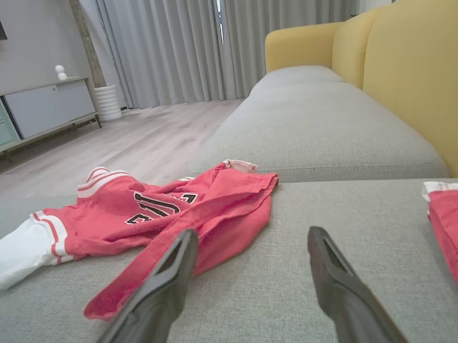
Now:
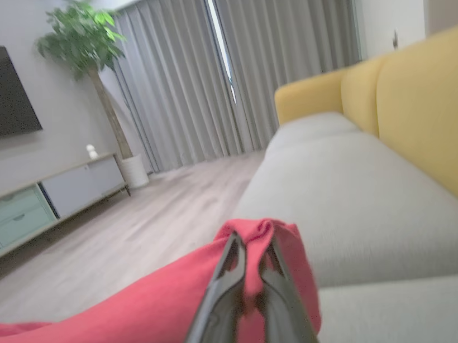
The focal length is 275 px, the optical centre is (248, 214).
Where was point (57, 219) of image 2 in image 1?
[21, 140]
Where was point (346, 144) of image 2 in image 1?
[330, 89]
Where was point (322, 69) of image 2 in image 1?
[317, 22]
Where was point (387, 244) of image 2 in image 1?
[354, 158]
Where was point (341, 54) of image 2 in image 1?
[339, 9]
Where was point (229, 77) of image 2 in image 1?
[219, 13]
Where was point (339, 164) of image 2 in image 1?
[321, 102]
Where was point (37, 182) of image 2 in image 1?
[0, 96]
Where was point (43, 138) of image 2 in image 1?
[7, 49]
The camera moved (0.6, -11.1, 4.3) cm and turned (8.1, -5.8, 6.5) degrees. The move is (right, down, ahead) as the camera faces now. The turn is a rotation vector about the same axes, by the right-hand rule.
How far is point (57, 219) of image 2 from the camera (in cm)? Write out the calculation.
Match in image 1: (21, 140)
Lens distortion: too large to triangulate
Depth ~ 212.1 cm
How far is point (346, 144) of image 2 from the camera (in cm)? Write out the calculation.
Match in image 1: (330, 89)
Lens distortion: small
With the camera's turn undone = (330, 89) rotated by (-8.1, 5.8, -6.5) degrees = (343, 120)
Disparity in y = 120 - 144 = -24 px
Pixels from centre = 120 - 214 = -94 px
Depth = (focal length * move down - pixels from centre * move ahead) / disparity = (275 * (-11.1) - (-94) * 4.3) / (-24) = (-3052.5 - (-404.2)) / (-24) = -2648.3 / (-24) = 110.3 cm
